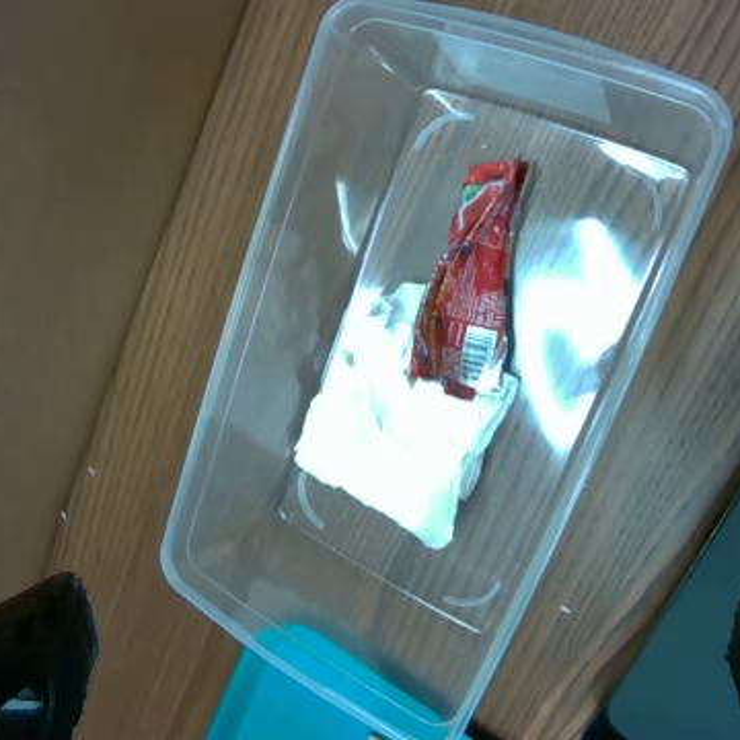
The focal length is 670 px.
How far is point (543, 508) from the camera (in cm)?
38.4
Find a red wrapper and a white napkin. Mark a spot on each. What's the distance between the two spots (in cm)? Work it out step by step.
Red wrapper: pixel (459, 352), depth: about 35.7 cm
White napkin: pixel (395, 438), depth: about 38.9 cm
Offset in the image plane: about 6.0 cm
Depth offset = 38.9 - 35.7 = 3.2 cm
Distance = sqrt(offset in the image plane^2 + depth offset^2) = sqrt(6.0^2 + 3.2^2) = 6.8 cm
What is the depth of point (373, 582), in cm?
43.0
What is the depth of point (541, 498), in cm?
38.3
